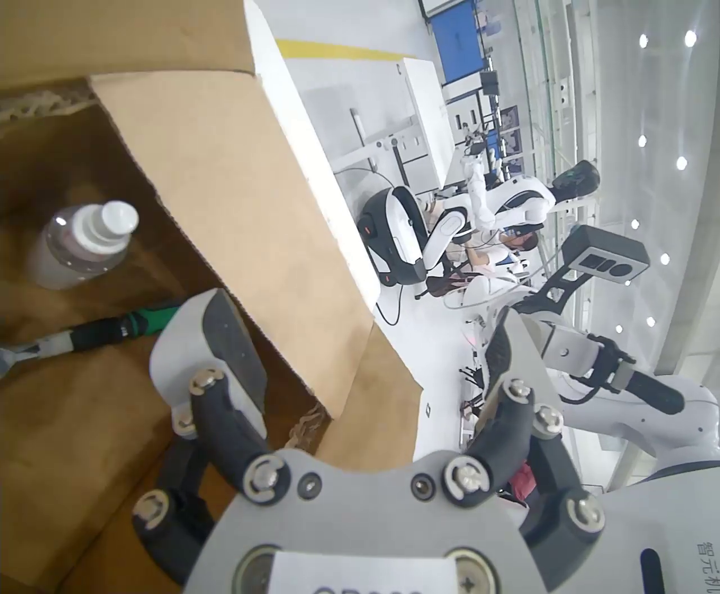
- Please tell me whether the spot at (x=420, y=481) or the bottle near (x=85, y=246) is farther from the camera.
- When the spot at (x=420, y=481) and the bottle near (x=85, y=246) are compared by camera distance, the farther is the bottle near (x=85, y=246).
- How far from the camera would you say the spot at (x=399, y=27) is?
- The spot at (x=399, y=27) lies at roughly 338.3 cm from the camera.
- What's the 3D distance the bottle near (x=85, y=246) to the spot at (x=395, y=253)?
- Taking depth into account, the bottle near (x=85, y=246) and the spot at (x=395, y=253) are 178.1 cm apart.
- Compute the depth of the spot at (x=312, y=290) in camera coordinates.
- The camera is separated from the spot at (x=312, y=290) by 20.6 cm.
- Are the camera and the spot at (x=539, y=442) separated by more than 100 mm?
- no
